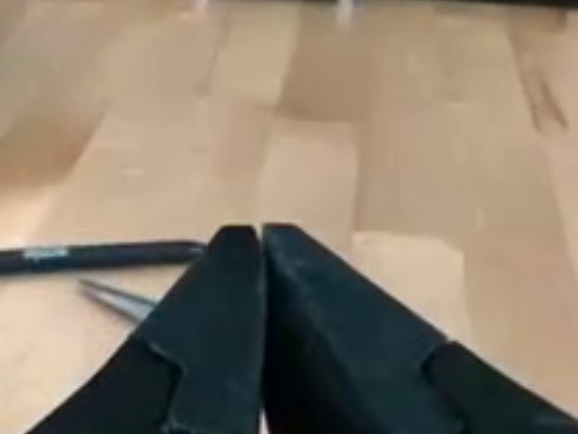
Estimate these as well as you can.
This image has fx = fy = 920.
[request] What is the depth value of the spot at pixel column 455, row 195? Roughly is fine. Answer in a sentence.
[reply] Along the camera's viewing axis, the spot at pixel column 455, row 195 is 45 cm out.
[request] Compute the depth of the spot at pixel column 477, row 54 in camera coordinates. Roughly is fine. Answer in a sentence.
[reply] The camera is separated from the spot at pixel column 477, row 54 by 60 cm.
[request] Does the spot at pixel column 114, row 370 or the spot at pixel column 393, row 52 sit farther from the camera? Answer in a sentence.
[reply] For the spot at pixel column 114, row 370 versus the spot at pixel column 393, row 52, the deeper object is the spot at pixel column 393, row 52.
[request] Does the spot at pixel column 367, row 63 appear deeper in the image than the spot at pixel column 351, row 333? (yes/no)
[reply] Yes.
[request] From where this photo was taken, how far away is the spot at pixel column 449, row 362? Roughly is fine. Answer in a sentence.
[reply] The distance from the camera to the spot at pixel column 449, row 362 is 7 cm.
